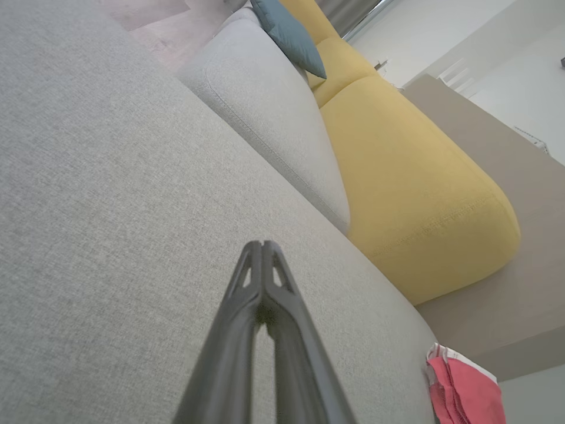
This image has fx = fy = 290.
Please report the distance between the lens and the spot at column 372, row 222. about 83.1 cm
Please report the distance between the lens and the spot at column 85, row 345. about 13.1 cm
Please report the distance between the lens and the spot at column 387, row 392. about 32.8 cm
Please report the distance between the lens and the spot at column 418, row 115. about 110.3 cm
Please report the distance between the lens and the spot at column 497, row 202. about 70.9 cm
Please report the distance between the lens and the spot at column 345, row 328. about 32.9 cm
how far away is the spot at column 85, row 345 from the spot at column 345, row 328 about 26.9 cm
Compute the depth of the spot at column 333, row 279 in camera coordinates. about 37.3 cm
